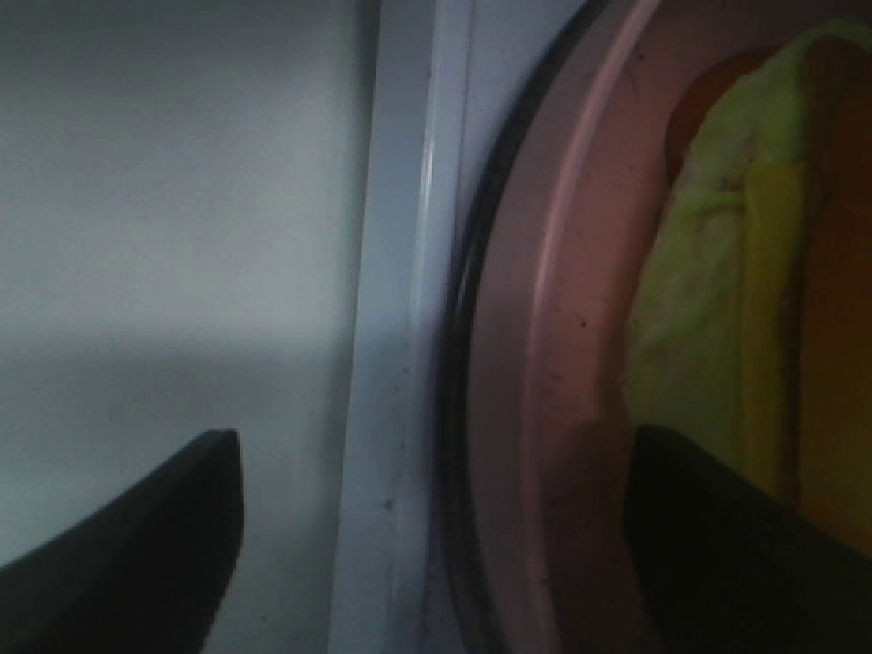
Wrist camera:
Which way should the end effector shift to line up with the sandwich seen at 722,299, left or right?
right
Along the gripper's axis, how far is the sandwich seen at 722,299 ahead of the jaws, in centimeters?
2.3
